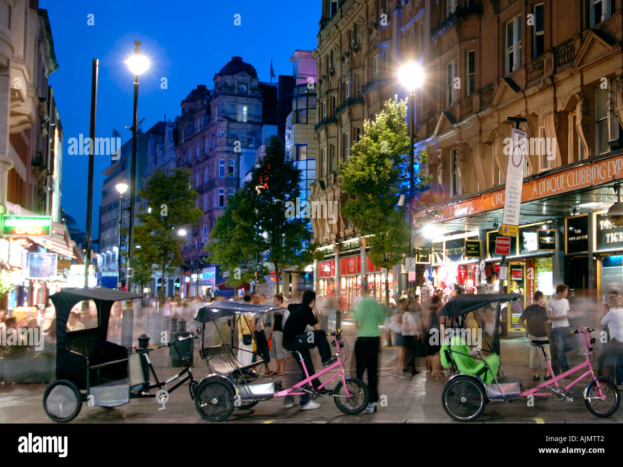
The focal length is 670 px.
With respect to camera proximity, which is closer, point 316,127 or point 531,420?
point 531,420

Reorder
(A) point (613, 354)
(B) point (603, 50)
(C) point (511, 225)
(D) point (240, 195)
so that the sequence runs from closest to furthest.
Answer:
1. (A) point (613, 354)
2. (C) point (511, 225)
3. (B) point (603, 50)
4. (D) point (240, 195)

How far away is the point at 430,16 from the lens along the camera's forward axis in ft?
109

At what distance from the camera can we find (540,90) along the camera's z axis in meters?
23.2

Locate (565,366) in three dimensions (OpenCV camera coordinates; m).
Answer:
(5.01, 2.62, 13.20)

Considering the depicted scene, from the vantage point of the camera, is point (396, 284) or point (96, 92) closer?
point (96, 92)

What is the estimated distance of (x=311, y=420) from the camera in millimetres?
10195

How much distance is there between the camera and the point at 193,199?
1546 inches

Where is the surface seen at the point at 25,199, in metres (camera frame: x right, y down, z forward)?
(-14.40, -1.74, 33.71)

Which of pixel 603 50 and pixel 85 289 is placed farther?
pixel 603 50

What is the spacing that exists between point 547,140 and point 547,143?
4.0 inches

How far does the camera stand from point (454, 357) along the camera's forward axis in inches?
436

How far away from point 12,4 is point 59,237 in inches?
431

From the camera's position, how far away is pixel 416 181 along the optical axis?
1210 inches

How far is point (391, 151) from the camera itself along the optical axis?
30.8 m

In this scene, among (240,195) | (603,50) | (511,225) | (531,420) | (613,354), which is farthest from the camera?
(240,195)

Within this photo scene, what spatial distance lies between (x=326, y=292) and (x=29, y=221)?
3195 centimetres

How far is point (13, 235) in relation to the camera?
21.5m

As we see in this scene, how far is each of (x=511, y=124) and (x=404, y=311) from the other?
10964 millimetres

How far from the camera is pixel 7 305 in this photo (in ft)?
87.0

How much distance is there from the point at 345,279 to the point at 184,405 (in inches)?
1408

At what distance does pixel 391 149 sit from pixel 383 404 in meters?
20.8

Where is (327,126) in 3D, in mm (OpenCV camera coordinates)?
(1153, -7869, 49344)
